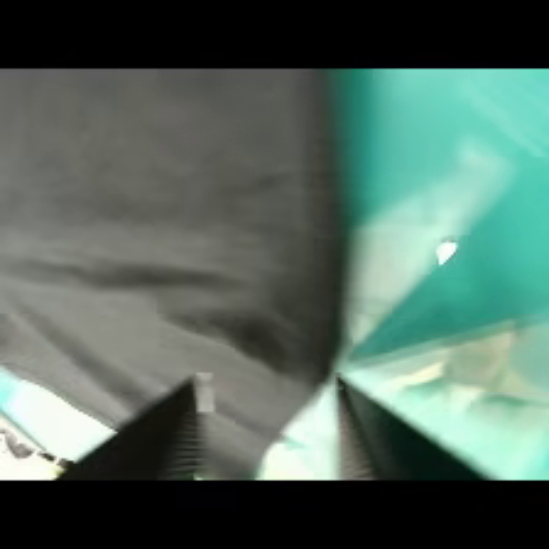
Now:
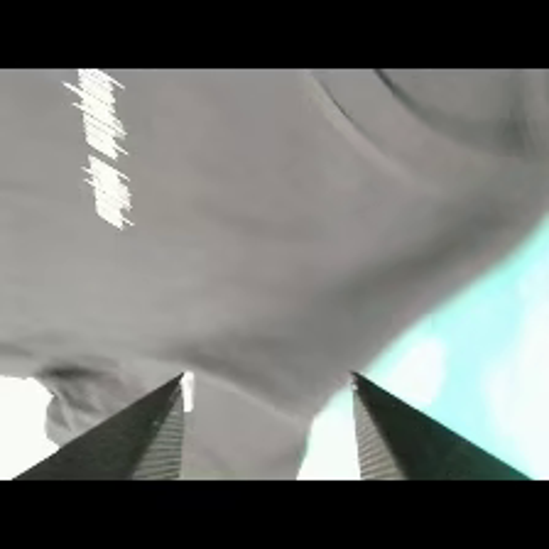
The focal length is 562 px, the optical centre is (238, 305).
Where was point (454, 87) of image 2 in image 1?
out of view
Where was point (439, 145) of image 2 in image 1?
out of view
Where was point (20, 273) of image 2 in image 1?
out of view
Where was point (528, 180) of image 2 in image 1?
out of view
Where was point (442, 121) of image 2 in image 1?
out of view
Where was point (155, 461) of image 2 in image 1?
on the gripper
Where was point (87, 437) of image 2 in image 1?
on the gripper
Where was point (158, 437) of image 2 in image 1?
on the gripper
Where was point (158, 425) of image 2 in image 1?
on the gripper
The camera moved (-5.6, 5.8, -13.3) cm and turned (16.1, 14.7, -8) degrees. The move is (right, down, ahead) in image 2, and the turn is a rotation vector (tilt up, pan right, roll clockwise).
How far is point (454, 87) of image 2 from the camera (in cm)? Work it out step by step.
Same point in image 1: out of view, so can't triangulate
Depth by eye ≈ 20.7 cm
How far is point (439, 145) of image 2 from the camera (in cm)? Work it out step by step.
Same point in image 1: out of view, so can't triangulate
Depth by eye ≈ 21.7 cm
